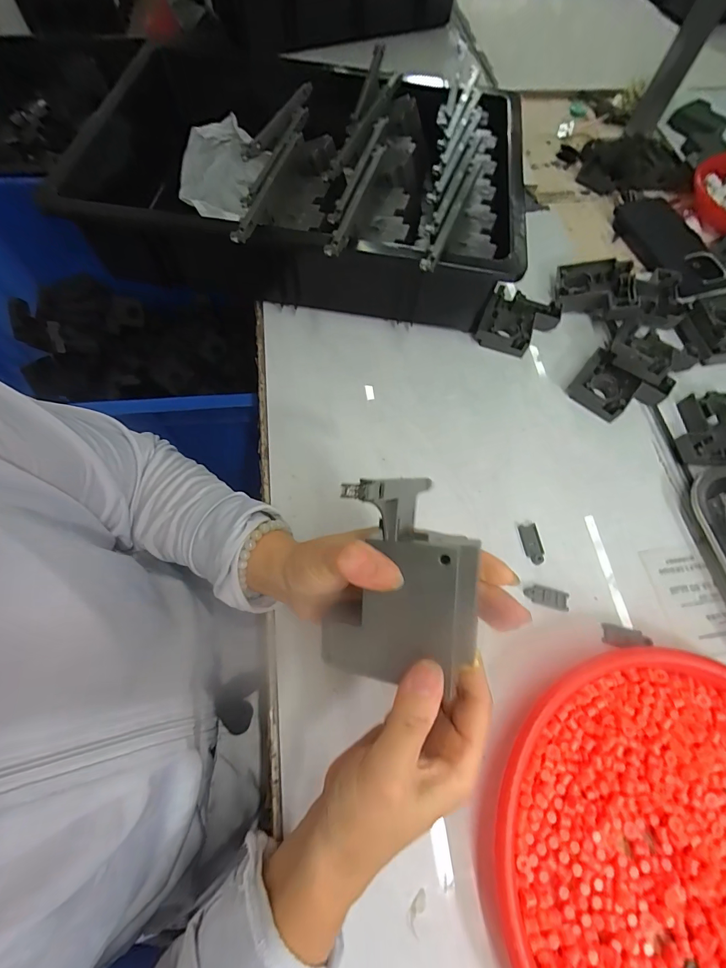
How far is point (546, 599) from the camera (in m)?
0.32
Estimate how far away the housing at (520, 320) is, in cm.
42.1
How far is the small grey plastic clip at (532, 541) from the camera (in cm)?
33.7
